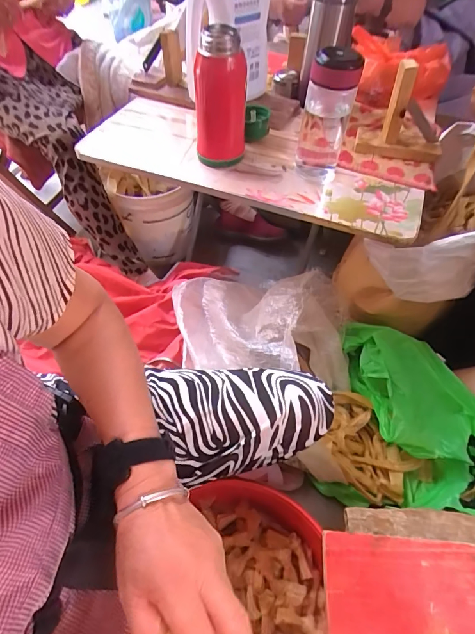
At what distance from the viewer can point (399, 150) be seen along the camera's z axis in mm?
639

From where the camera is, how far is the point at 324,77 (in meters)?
0.489

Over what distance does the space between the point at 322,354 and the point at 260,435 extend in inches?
16.82

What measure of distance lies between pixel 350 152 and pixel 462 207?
283 millimetres

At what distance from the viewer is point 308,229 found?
3.909ft

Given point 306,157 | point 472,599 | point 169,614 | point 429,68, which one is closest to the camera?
point 169,614

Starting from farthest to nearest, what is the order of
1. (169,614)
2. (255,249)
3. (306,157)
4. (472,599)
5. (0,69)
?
(255,249) → (0,69) → (306,157) → (472,599) → (169,614)

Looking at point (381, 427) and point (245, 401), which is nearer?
point (245, 401)

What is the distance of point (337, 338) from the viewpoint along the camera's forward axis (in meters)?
0.789

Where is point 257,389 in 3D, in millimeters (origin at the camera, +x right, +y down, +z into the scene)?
(25, 89, 439)

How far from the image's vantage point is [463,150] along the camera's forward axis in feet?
2.399

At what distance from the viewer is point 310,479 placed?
77.3cm

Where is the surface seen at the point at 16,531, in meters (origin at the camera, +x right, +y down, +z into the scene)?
(-0.150, 0.145, 0.244)

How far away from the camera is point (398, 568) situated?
33.6cm

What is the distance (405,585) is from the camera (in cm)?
32.9

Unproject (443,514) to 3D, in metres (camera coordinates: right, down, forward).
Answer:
(0.214, 0.205, 0.374)

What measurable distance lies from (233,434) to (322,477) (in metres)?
0.425

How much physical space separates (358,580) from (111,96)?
1.247 metres

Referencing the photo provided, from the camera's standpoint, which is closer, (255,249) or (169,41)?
(169,41)

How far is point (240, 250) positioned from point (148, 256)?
1.077 feet

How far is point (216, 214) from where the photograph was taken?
133.3cm

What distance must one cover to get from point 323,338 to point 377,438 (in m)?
0.260

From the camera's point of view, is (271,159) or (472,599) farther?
(271,159)
